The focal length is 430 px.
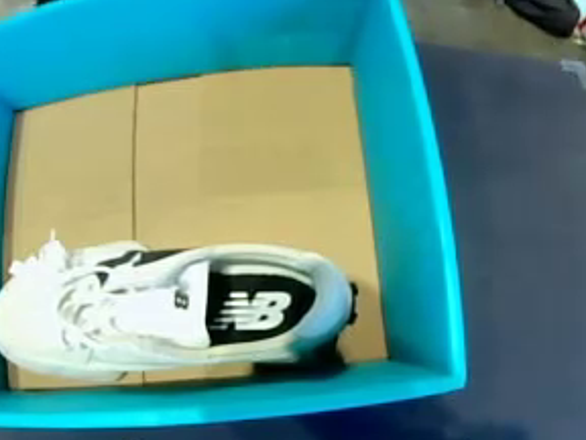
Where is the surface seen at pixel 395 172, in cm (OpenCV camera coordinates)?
(7.3, -3.6, 30.4)

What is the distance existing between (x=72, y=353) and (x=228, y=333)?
4.53 inches

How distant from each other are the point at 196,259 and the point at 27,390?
0.23m

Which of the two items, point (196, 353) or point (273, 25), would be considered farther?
point (273, 25)

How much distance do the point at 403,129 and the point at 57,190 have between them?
311 millimetres

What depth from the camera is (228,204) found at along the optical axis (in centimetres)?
37.2

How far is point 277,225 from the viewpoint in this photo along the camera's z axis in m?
0.37

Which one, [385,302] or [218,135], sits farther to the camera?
[218,135]

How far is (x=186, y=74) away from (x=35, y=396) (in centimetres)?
32.1

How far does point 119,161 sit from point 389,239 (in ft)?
0.83

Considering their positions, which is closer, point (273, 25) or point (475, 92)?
point (273, 25)

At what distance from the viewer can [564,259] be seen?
38.3 centimetres

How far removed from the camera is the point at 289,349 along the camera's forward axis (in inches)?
10.00

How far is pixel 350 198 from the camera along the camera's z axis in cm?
37.9

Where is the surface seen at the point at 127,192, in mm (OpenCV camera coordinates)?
(-150, -29, 370)

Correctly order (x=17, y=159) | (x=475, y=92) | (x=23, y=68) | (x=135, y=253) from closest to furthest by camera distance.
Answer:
1. (x=135, y=253)
2. (x=23, y=68)
3. (x=17, y=159)
4. (x=475, y=92)

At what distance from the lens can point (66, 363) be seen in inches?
10.37

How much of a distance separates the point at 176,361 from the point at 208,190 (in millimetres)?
168

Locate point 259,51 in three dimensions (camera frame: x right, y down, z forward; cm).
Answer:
(-3.1, -15.8, 38.0)

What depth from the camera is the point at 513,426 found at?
336 mm

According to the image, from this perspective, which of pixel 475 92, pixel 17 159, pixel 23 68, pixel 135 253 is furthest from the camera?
pixel 475 92

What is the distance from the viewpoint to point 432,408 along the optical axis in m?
0.34

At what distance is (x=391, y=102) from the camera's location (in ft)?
0.98
